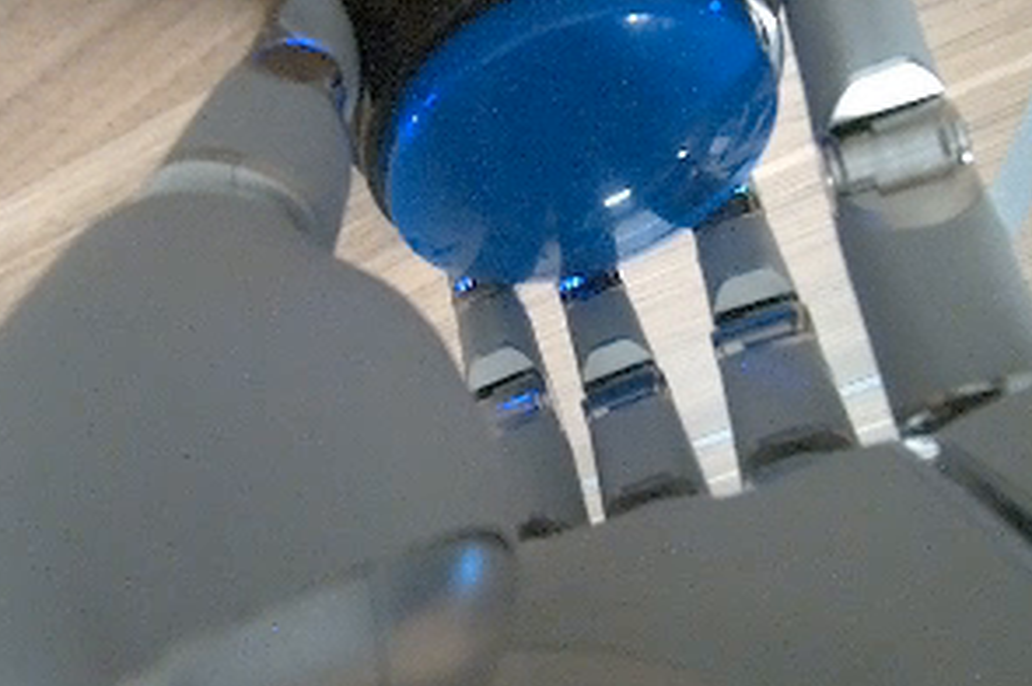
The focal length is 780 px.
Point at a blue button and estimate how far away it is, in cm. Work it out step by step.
Position in the image: (582, 120)
Endpoints: (394, 215), (757, 34)
Size in the image = √((757 - 394)² + (215 - 34)²) = 406 px
Real size ≈ 6.3 cm
Depth = focal length · real size / size in the image = 780 · 6.3 / 406 = 12.1 cm
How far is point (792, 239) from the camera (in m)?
0.262
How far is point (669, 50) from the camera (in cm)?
11.5
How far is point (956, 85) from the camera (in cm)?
20.9
